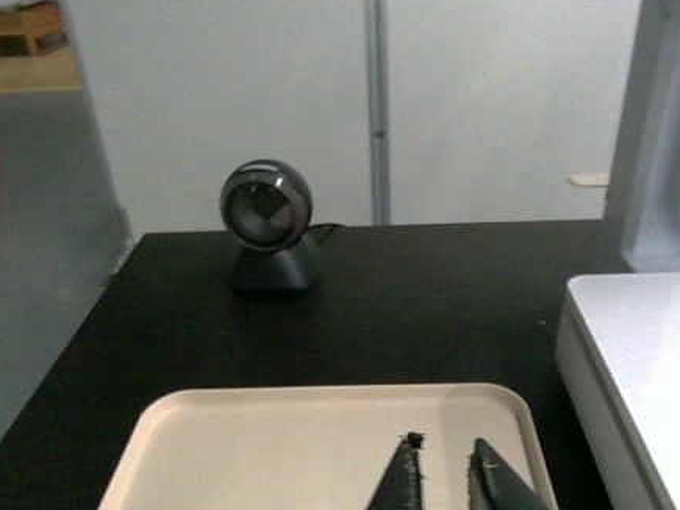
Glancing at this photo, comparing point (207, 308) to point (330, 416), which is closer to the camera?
point (330, 416)

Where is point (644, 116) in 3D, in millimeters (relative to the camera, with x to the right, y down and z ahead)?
(257, -118, 521)

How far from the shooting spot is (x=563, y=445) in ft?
1.431

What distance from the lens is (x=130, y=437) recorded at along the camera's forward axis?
0.466 meters

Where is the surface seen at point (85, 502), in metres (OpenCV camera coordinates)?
(-0.177, 0.172, 0.432)

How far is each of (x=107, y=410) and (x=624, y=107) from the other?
52.0 centimetres

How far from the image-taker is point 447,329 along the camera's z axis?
58.2 centimetres

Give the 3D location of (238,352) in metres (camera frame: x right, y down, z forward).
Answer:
(-0.092, 0.089, 0.573)

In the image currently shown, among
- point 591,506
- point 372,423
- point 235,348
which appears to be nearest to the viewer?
point 591,506

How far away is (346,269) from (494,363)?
0.222 meters

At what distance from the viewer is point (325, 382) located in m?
0.527

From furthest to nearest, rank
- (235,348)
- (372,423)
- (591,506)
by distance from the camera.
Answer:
1. (235,348)
2. (372,423)
3. (591,506)

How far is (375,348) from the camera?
56.5 cm

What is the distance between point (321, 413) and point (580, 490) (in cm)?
20.2

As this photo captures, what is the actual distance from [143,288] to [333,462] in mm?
333

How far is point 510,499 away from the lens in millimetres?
78

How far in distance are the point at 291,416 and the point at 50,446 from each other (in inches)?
7.26

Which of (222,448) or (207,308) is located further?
(207,308)

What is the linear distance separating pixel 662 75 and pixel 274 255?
0.385 meters

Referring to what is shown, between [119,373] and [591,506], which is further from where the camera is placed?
[119,373]

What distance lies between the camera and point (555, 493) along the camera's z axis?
398mm

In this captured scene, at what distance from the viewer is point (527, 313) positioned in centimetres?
59.4

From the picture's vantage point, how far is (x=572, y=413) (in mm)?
466
